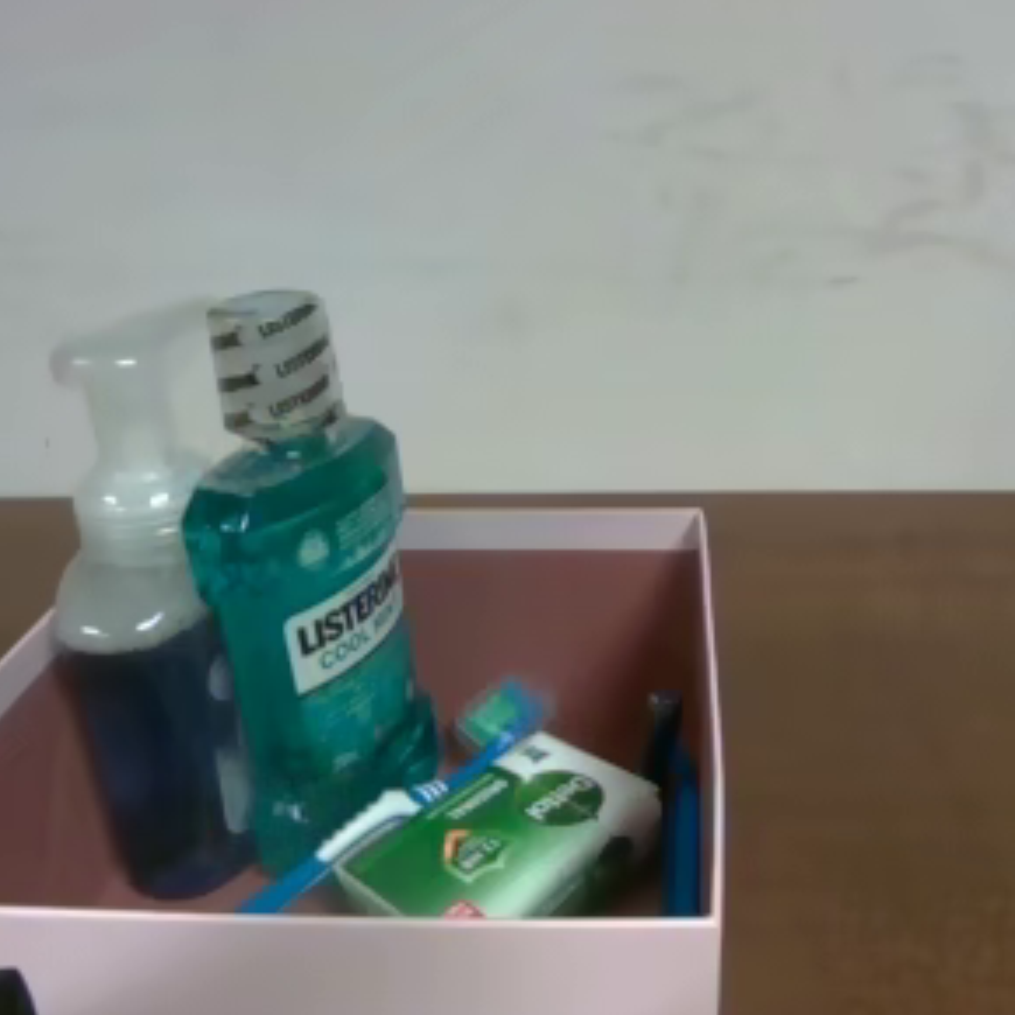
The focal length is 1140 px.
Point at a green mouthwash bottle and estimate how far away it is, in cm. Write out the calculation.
Location: (299, 502)
Edges: (262, 296), (337, 822)
Size in the image = √((337 − 262)² + (822 − 296)²) = 531 px
Actual size ≈ 15.3 cm
Depth = focal length × actual size / size in the image = 1140 × 15.3 / 531 = 32.8 cm
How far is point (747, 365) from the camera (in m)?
0.592
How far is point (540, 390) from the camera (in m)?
0.605
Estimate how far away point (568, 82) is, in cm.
53.1
